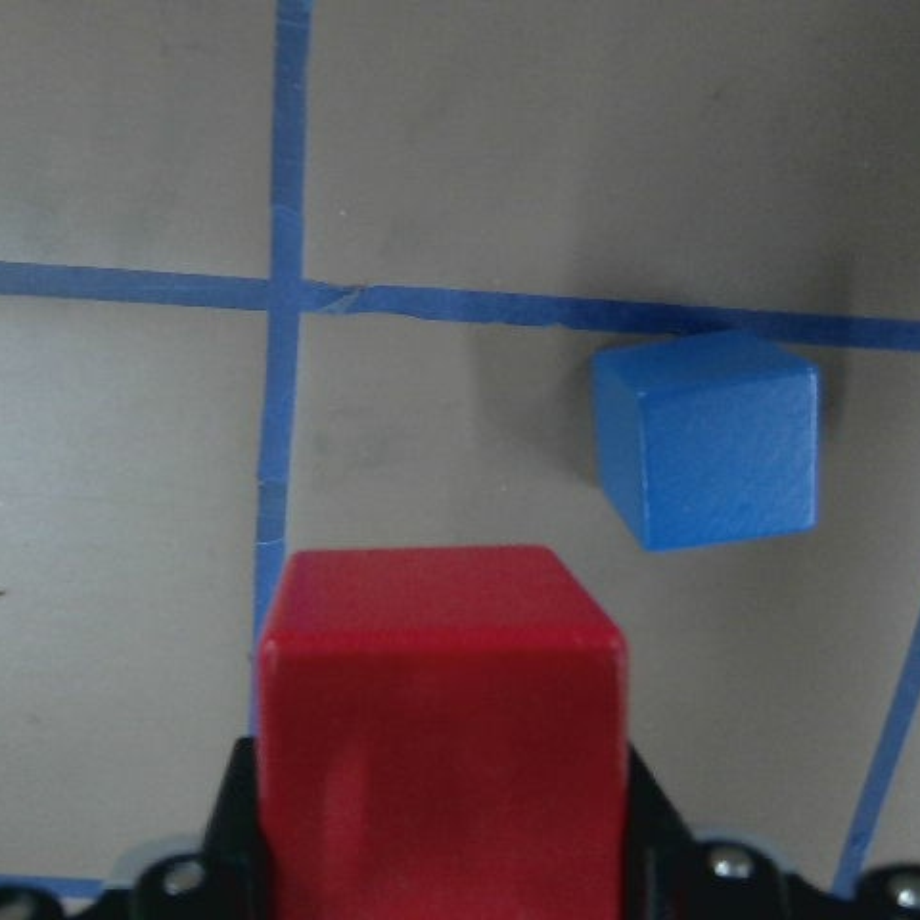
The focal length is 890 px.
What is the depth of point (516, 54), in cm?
25.5
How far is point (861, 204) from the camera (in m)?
0.270
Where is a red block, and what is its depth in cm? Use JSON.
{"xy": [441, 748], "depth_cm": 12.0}
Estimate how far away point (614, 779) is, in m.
0.120
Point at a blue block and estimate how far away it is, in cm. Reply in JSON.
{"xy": [706, 416], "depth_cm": 23.9}
